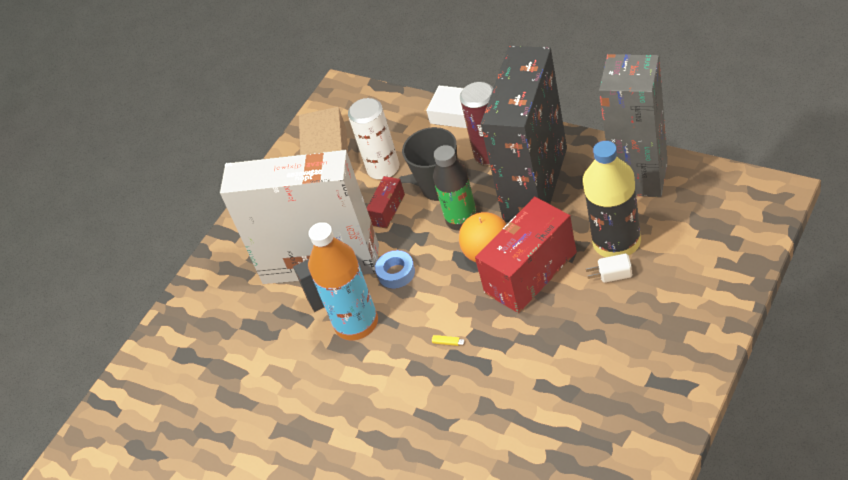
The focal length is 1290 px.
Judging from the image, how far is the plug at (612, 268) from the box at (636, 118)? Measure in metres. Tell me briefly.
Approximately 0.21 m.
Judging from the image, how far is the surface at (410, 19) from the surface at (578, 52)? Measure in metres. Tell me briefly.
Approximately 0.47 m.
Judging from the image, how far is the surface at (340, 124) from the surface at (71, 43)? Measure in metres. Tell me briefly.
Approximately 1.73 m.
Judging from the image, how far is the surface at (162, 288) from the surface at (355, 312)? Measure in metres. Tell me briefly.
Approximately 1.20 m.
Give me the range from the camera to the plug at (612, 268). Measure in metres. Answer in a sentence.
I'd say 1.80 m.
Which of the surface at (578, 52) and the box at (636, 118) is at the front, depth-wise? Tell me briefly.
the box at (636, 118)
